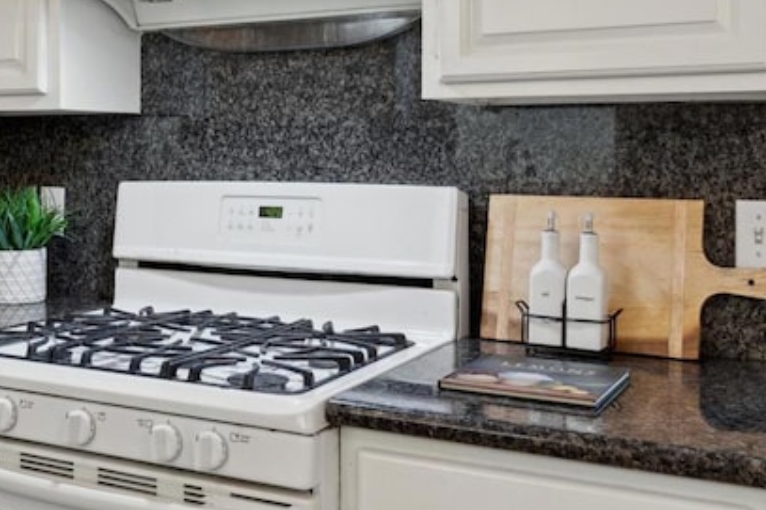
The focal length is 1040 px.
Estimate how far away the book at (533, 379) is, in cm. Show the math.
Opposite edges: (457, 368), (622, 391)
True size ≈ 23.7 cm
Size in the image = √((622 - 457)² + (391 - 368)²) = 167 px
Distance from the camera = focal length × true size / size in the image = 1040 × 23.7 / 167 = 147.6 cm
